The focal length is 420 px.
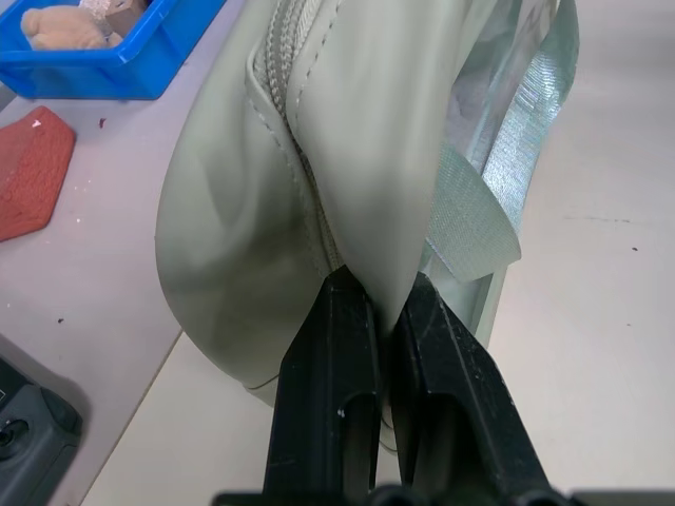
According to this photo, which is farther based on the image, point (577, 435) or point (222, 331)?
point (577, 435)

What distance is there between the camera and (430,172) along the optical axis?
0.071m

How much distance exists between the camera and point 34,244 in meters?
0.351

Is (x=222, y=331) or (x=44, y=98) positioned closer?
(x=222, y=331)

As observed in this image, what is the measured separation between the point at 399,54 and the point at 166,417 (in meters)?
0.233

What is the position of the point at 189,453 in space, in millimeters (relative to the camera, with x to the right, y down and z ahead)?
(-79, 107, 220)

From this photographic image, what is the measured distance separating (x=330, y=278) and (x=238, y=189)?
1.06 inches

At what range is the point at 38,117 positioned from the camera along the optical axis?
0.370 m

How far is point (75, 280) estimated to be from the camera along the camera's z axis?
315 mm

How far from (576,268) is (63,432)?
291mm

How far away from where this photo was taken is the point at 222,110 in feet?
0.274

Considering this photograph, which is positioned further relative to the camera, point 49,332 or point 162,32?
point 162,32

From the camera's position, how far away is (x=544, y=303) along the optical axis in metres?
0.211

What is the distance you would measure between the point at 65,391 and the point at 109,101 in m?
0.301

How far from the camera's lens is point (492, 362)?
65 millimetres

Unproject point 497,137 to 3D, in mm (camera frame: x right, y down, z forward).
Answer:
(69, -51, 180)

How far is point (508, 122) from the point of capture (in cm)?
18.4

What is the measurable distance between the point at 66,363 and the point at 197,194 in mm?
257

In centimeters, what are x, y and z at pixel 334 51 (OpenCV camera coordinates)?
(0.0, -3.6, 7.4)

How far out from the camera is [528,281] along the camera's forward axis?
21.9 cm

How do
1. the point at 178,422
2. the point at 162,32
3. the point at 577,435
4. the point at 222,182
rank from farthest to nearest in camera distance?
the point at 162,32 > the point at 178,422 > the point at 577,435 > the point at 222,182

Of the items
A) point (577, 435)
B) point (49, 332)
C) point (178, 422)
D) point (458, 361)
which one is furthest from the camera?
point (49, 332)

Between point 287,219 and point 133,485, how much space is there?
21.1cm
